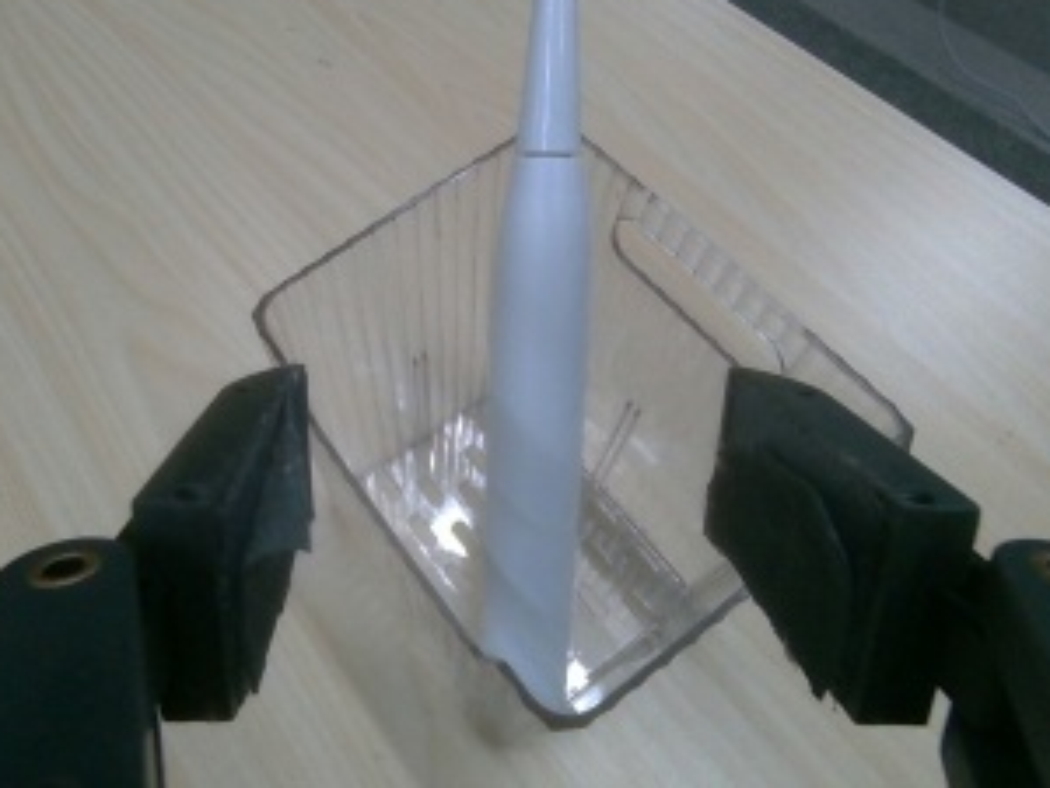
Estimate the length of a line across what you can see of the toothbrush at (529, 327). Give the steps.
True size ≈ 2.3 cm
Endpoints: (491, 325), (585, 330)
Size in the image = √((585 − 491)² + (330 − 325)²) = 94 px
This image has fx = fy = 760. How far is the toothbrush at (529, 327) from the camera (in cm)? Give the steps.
Depth = focal length × true size ÷ size in the image = 760 × 2.3 ÷ 94 = 18.6 cm
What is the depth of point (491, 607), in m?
0.200
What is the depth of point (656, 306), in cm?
19.3
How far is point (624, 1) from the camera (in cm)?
40.5
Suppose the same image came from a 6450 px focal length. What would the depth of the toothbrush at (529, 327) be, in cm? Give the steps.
Depth = focal length × true size ÷ size in the image = 6450 × 2.3 ÷ 94 = 157.8 cm
